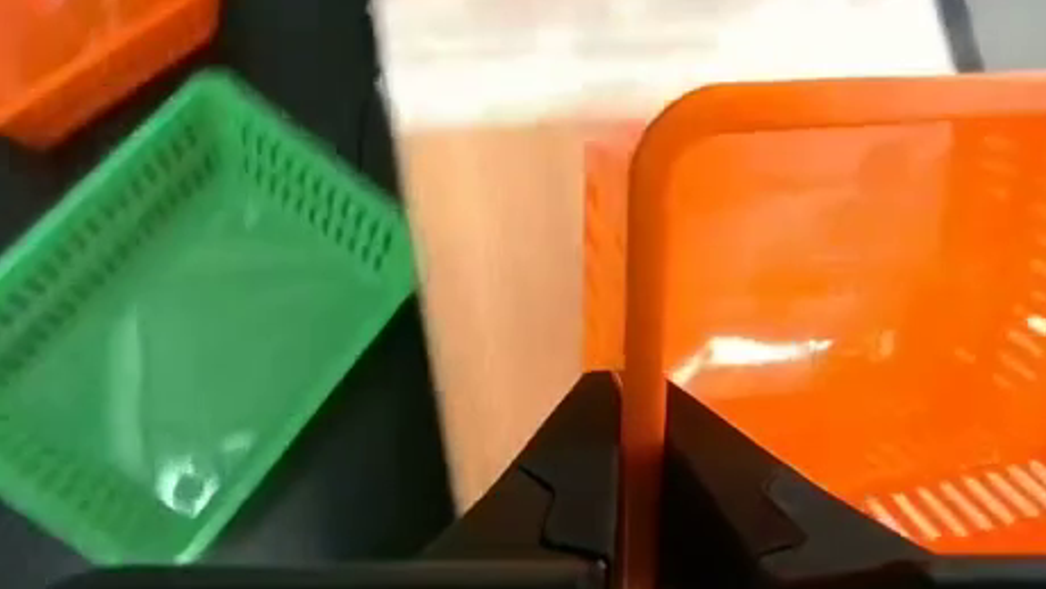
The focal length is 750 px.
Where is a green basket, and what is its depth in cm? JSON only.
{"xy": [144, 326], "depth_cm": 29.8}
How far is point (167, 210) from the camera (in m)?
0.30
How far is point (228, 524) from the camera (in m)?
0.29
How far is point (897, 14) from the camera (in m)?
0.25
